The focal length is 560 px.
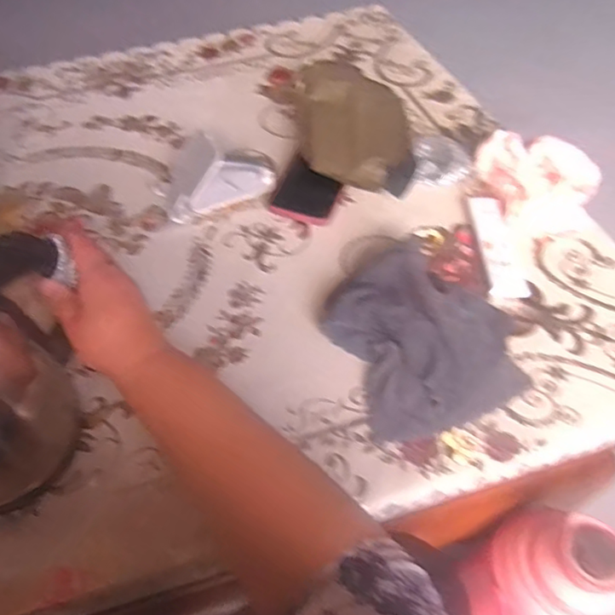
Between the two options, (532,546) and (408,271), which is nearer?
(408,271)

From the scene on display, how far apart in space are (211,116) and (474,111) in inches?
14.34

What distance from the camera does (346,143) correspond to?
0.673 meters

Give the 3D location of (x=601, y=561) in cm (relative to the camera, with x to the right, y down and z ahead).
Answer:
(29.7, 26.2, 61.3)

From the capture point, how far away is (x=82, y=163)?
2.356ft

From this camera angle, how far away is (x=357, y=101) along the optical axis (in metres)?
0.723

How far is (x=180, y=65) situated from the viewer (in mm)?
868

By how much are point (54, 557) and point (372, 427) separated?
11.63 inches

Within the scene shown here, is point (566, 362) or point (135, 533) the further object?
point (566, 362)

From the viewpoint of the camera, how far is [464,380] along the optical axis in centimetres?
54.4

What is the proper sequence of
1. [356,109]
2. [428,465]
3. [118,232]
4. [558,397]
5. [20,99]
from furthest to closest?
[20,99] → [356,109] → [118,232] → [558,397] → [428,465]

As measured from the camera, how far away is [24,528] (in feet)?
1.417

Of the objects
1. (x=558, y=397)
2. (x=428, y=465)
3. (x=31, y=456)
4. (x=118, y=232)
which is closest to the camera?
(x=31, y=456)

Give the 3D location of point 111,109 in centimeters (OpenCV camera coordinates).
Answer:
(-28.4, -28.5, 79.3)

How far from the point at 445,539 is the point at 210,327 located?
1.344 ft

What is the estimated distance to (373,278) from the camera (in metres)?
0.583

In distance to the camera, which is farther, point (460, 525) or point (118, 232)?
point (460, 525)

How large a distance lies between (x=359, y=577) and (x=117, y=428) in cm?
27.2

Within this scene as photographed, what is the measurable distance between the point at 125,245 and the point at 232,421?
311mm

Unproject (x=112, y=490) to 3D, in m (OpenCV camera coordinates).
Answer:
(-0.169, 0.158, 0.459)

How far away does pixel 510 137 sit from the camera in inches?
27.57

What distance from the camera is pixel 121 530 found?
0.440m

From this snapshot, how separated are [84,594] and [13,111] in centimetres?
67.0
